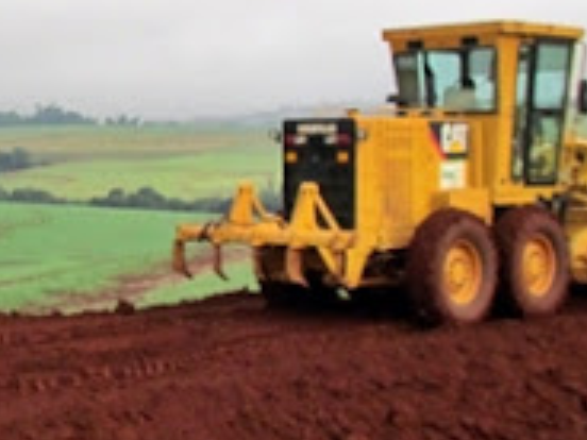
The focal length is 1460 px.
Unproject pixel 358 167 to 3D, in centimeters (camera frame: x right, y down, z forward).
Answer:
(52, -42, 1203)

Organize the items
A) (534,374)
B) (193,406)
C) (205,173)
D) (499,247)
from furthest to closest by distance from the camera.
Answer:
(205,173) → (499,247) → (534,374) → (193,406)

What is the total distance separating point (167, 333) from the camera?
1168 cm

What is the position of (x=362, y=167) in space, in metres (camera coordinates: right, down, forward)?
(0.55, -0.42, 12.04)

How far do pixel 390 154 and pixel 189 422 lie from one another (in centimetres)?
430

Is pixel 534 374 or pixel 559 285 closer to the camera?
pixel 534 374

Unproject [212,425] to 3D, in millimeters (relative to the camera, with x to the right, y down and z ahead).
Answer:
(-482, 1218, 8567)

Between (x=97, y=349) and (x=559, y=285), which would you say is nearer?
(x=97, y=349)

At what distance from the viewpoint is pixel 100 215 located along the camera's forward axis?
36.2 m

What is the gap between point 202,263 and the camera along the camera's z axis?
78.7 ft

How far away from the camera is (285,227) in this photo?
12.0 metres

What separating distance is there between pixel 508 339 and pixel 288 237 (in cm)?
192

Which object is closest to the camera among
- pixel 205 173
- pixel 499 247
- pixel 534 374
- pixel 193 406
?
pixel 193 406

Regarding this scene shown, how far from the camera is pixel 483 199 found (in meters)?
12.8

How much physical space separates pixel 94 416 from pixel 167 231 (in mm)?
23630

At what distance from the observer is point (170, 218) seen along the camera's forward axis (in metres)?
36.2

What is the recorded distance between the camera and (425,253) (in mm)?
11544

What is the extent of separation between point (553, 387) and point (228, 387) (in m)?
2.53

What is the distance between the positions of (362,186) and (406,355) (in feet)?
6.71

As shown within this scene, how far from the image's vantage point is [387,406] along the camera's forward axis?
30.9ft

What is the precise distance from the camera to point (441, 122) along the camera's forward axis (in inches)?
489

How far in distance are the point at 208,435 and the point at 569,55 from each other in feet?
20.7
